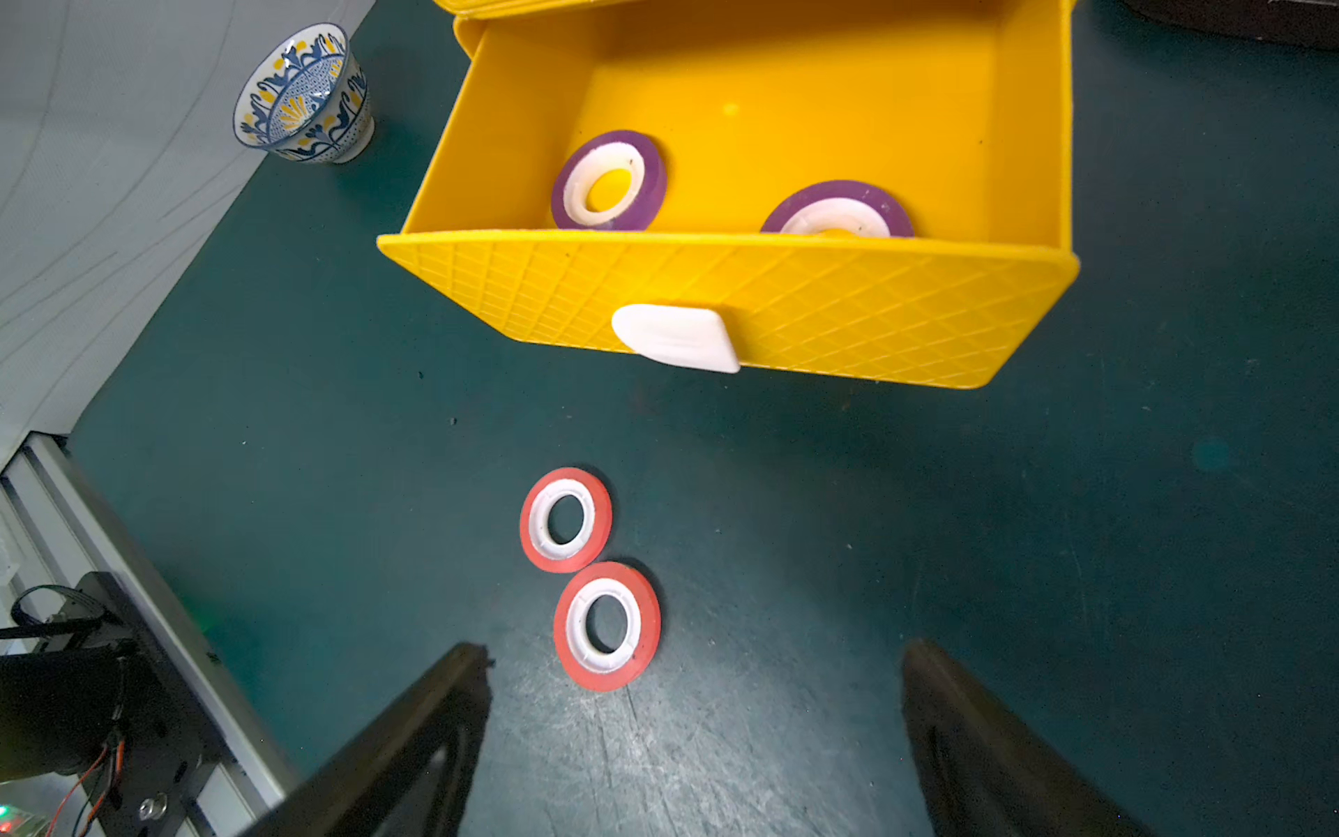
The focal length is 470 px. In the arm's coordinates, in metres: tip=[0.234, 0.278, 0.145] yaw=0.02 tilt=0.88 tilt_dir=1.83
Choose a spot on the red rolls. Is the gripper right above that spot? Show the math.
Red rolls: pixel (527, 521)
Going straight down, the gripper lands at: (764, 643)
Error right in the picture ≈ -0.124 m
Error up in the picture ≈ 0.053 m
Picture right, in the arm's axes = (cos(yaw), sin(yaw)) = (cos(0.02), sin(0.02)) = (1.000, 0.020)
Picture up, in the arm's axes = (-sin(yaw), cos(yaw)) = (-0.020, 1.000)
Move = error right · picture right + error up · picture up = -0.124 · (1.000, 0.020) + 0.053 · (-0.020, 1.000) = (-0.125, 0.051) m
New position = tip + move = (0.234, 0.278) + (-0.125, 0.051) = (0.109, 0.329) m
Distance to move = √((-0.125)² + 0.051²) = 0.135 m
Lined up (within 0.02 m)? 0.135 ≥ 0.02, so no
